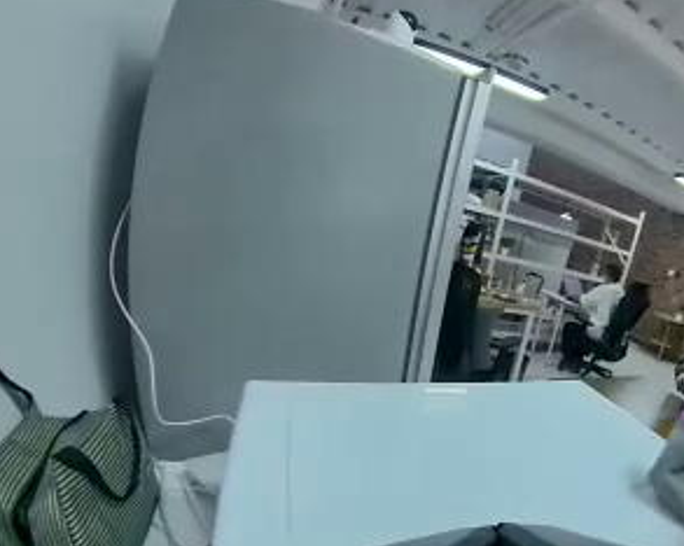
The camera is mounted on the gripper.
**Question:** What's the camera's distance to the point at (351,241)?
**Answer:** 628 millimeters

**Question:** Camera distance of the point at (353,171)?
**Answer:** 615 millimeters

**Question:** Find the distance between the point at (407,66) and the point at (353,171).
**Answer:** 211 millimeters

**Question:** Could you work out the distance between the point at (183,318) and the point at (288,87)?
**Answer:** 381 millimeters

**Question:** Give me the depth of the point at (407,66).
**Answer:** 602 millimeters

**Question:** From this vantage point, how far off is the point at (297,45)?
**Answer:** 564 millimeters

